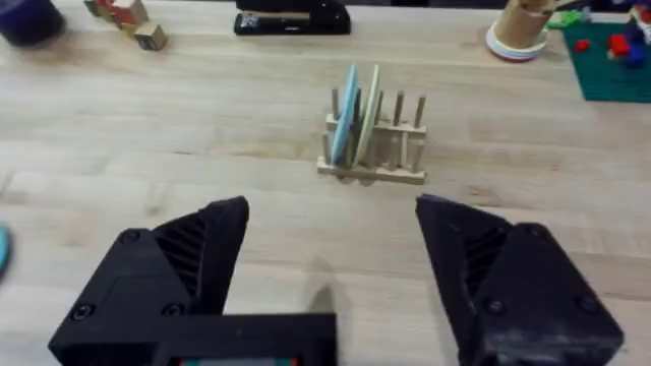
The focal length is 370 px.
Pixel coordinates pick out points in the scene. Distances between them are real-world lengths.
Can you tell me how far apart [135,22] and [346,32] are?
0.321m

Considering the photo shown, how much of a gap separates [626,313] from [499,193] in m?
0.162

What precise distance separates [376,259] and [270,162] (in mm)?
179

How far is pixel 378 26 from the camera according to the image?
592 mm

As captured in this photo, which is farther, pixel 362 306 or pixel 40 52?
pixel 40 52

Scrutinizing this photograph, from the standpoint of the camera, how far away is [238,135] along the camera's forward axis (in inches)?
19.29

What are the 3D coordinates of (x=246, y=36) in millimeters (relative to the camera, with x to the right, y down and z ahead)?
(-132, -226, 592)

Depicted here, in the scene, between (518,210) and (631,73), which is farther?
(631,73)

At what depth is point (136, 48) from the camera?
587mm

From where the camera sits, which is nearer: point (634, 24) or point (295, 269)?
point (295, 269)

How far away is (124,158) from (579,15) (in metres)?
0.694

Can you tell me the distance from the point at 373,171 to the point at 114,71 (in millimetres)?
426

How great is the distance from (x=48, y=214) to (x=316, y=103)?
357 mm

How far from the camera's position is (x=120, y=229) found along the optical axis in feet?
1.407

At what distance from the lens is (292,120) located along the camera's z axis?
1.639 ft

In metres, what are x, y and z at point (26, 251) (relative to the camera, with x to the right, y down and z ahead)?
(-0.342, 0.084, 0.419)

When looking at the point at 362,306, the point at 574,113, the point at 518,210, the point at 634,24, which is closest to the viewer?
the point at 362,306

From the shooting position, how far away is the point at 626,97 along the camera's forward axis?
495mm

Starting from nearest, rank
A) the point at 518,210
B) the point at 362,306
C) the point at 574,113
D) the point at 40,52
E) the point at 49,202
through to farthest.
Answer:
the point at 362,306 < the point at 518,210 < the point at 49,202 < the point at 574,113 < the point at 40,52

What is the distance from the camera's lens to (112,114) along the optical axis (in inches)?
20.37

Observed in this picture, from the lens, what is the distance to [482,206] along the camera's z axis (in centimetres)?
42.6

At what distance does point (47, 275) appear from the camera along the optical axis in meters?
0.405

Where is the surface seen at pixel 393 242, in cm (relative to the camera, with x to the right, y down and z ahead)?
(6.9, 7.1, 40.8)
